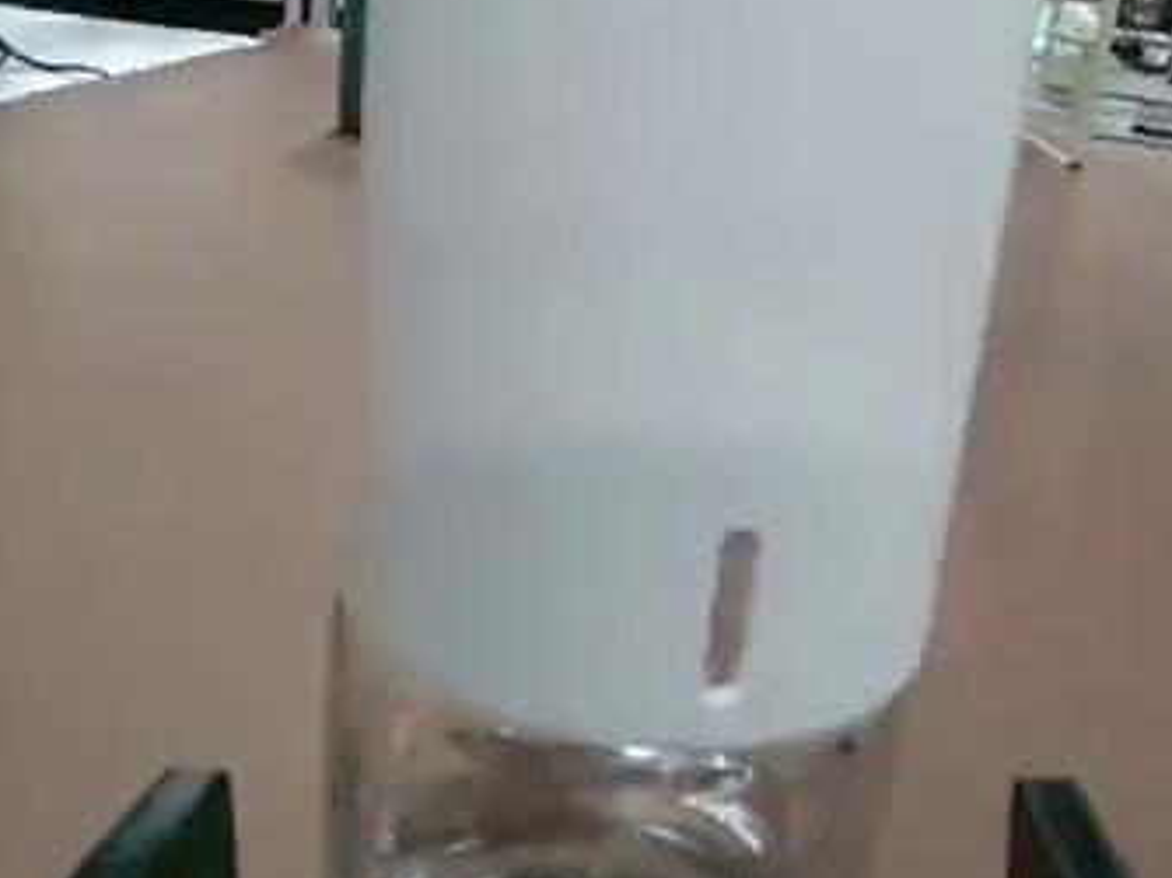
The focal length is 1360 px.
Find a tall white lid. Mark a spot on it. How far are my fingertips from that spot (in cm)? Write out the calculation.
Where the fingertips would meet: pixel (630, 795), depth: about 15.6 cm
Tall white lid: pixel (715, 22), depth: about 10.2 cm
Forward = object depth - fingertip depth = 10.2 - 15.6 = -5.4 cm
Right of the fingertips: about 0.9 cm
Down from the fingertips: about -7.5 cm
Straight-line distance = sqrt(forward^2 + right^2 + down^2) = sqrt((-5.4)^2 + 0.9^2 + (-7.5)^2) = 9.3 cm
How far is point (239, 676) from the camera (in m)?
0.244
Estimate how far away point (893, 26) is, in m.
0.105
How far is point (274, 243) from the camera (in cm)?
54.2
